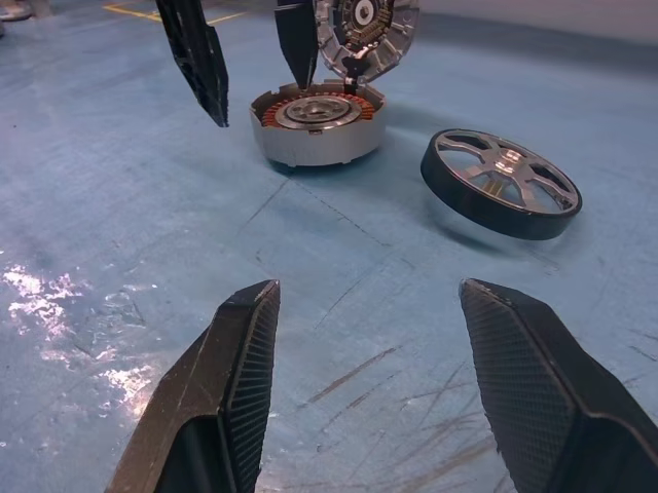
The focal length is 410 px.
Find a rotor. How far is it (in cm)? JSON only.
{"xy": [501, 183], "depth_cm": 20.8}
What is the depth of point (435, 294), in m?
0.186
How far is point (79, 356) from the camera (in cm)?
16.9
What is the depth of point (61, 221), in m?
0.245
